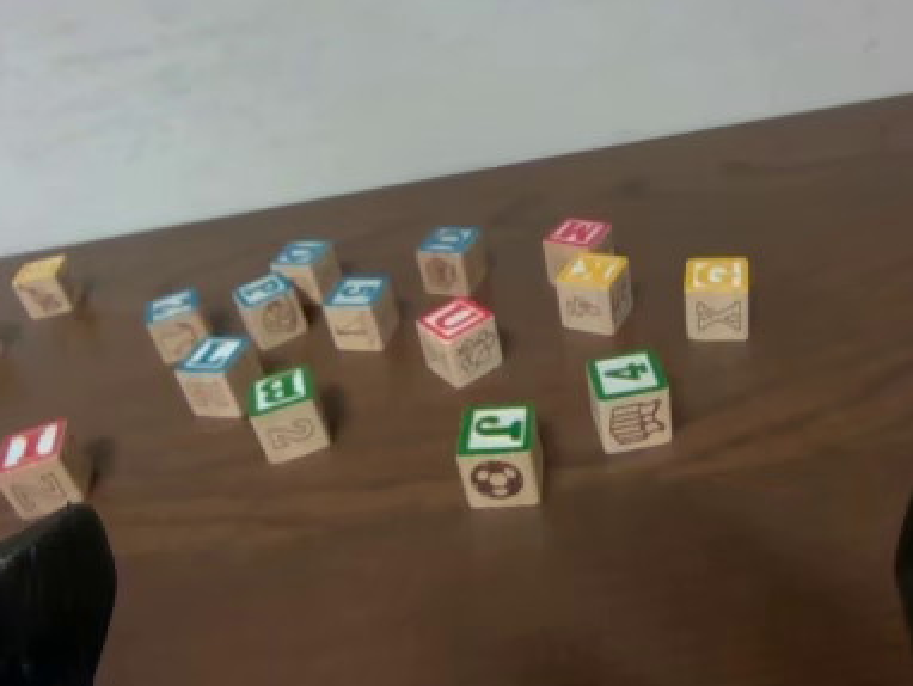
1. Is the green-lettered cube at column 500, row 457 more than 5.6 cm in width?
no
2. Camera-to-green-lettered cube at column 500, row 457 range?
around 30.7 cm
